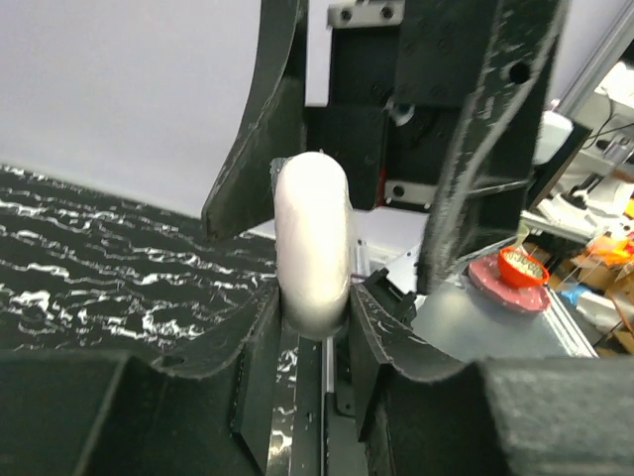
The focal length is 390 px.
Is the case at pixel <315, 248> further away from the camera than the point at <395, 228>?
nope
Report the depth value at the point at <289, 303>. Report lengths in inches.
about 5.1 in
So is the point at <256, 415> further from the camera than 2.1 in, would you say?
yep
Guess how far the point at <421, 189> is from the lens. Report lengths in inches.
about 7.2 in
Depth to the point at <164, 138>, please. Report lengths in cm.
about 70.3 cm
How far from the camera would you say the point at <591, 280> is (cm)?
about 273.2 cm
